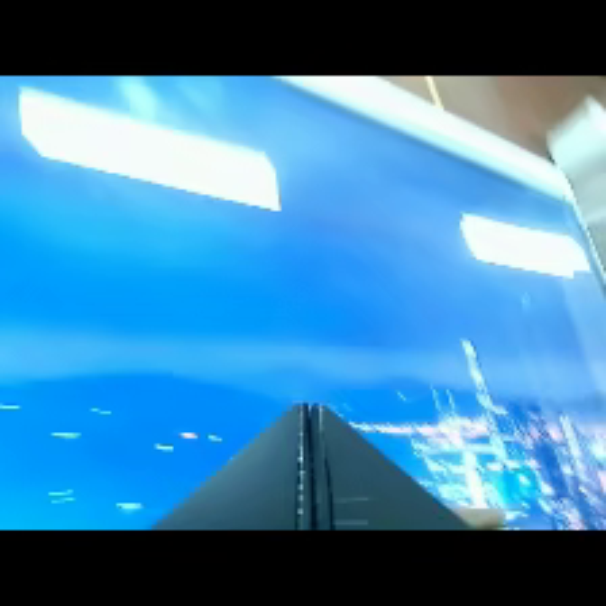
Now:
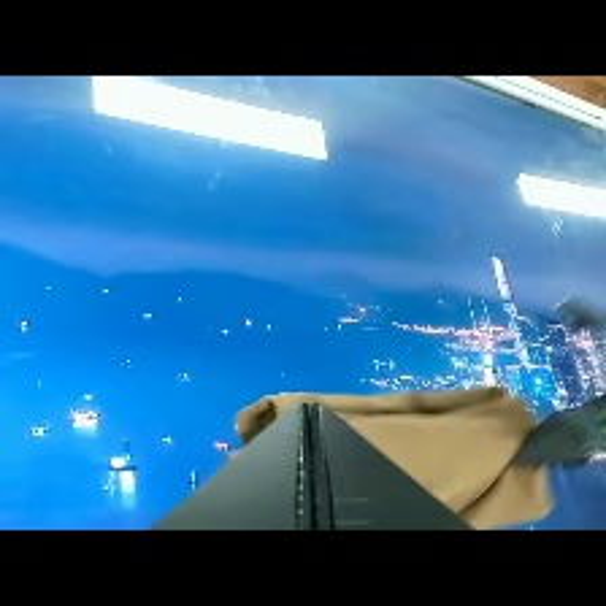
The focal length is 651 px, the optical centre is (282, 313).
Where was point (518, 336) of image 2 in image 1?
[491, 430]
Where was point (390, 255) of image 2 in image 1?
[359, 344]
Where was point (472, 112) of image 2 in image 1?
[437, 183]
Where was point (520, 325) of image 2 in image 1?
[496, 417]
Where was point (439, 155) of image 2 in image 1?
[406, 230]
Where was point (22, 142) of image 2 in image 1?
out of view
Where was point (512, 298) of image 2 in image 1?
[485, 387]
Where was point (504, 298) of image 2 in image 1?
[477, 387]
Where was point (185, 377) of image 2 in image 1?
[123, 507]
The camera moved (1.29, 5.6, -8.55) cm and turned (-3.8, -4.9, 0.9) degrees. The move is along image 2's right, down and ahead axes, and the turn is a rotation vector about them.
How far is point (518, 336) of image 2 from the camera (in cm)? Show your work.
Same point in image 1: (491, 430)
Lens distortion: small
With the camera's turn undone = (491, 430) rotated by (3.8, 4.9, -0.9) degrees = (553, 385)
Shift in y = 385 - 336 = 49 px
Pixels from centre = 385 - 313 = 72 px
Depth = (focal length * move down - pixels from centre * move ahead) / shift = (651 * 5.6 - 72 * (-8.55)) / 49 = (3645.6 - (-615.6)) / 49 = 4261.2 / 49 = 87.0 cm
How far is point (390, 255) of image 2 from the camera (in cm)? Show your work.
Same point in image 1: (359, 344)
Lens distortion: small
With the camera's turn undone = (359, 344) rotated by (3.8, 4.9, -0.9) degrees = (416, 299)
Shift in y = 299 - 255 = 44 px
Pixels from centre = 299 - 313 = -14 px
Depth = (focal length * move down - pixels from centre * move ahead) / shift = (651 * 5.6 - (-14) * (-8.55)) / 44 = (3645.6 - 119.7) / 44 = 3525.9 / 44 = 80.1 cm
